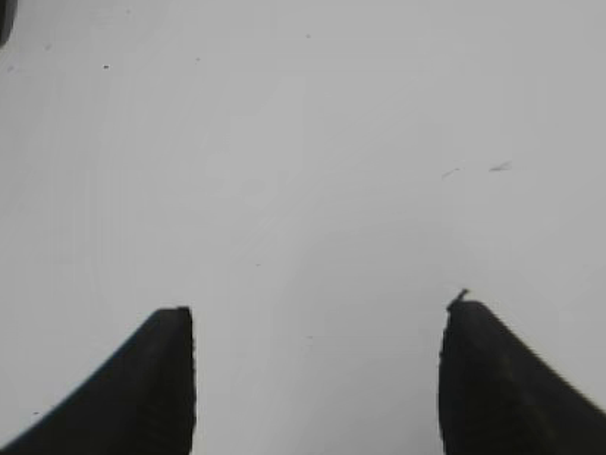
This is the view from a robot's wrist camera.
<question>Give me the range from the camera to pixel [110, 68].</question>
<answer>42.2 cm</answer>
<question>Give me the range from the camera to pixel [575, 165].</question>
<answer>36.8 cm</answer>
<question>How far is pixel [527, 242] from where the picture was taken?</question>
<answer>34.6 cm</answer>
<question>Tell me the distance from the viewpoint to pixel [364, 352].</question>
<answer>32.1 cm</answer>
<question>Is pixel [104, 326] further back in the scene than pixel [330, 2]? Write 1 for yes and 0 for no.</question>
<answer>0</answer>
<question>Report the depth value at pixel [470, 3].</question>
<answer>43.4 cm</answer>
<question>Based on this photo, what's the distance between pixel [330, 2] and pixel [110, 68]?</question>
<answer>13.8 cm</answer>
